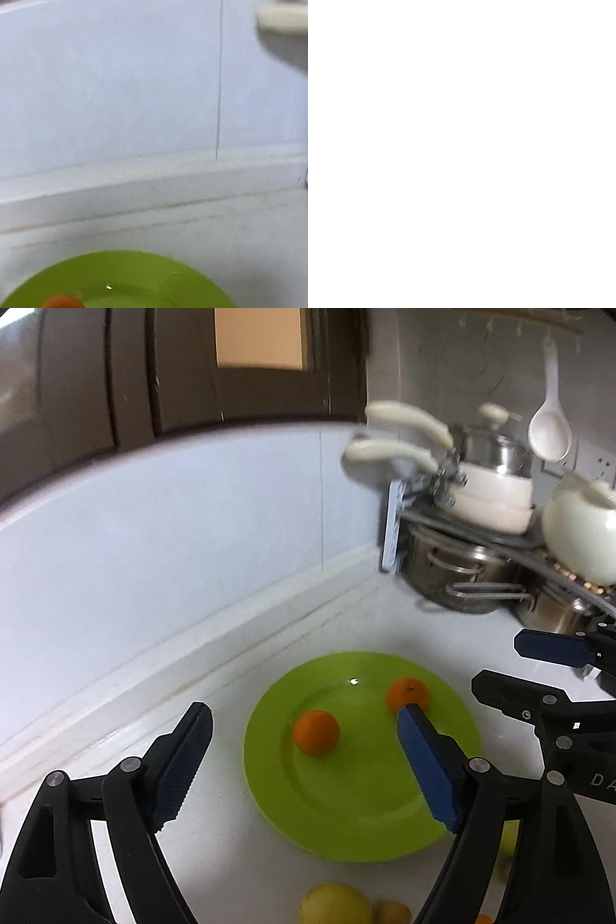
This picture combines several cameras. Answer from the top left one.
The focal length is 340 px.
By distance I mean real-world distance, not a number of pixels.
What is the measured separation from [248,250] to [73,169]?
20.6 centimetres

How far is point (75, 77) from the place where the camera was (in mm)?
318

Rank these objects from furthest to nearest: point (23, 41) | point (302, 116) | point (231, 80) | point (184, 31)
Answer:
point (302, 116) > point (231, 80) > point (184, 31) > point (23, 41)

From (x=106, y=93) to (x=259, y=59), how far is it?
0.162 meters

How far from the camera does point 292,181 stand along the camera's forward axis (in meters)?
0.406

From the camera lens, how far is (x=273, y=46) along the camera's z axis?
333 millimetres

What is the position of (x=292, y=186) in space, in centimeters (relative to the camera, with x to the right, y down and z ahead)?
(17.9, 3.5, 40.9)

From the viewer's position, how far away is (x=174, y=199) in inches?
15.23

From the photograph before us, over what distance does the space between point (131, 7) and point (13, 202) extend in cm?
24.0

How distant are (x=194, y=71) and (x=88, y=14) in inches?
4.71

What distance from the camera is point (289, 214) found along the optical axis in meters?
0.371

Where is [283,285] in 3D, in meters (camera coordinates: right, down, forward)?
(0.123, 0.119, 0.279)

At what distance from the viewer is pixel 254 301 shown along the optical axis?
267 mm

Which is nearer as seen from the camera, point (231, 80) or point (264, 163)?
point (231, 80)

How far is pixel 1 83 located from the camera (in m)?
0.303

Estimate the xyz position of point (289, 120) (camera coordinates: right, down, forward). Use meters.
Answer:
(0.161, -0.046, 0.380)

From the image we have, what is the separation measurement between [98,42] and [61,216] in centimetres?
19.7

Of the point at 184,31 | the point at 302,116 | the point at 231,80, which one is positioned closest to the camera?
the point at 184,31

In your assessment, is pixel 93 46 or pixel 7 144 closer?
pixel 93 46

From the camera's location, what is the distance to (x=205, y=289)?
259 mm

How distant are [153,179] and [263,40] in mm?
193

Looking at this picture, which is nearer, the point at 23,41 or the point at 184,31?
the point at 23,41

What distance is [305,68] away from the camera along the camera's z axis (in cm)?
35.0
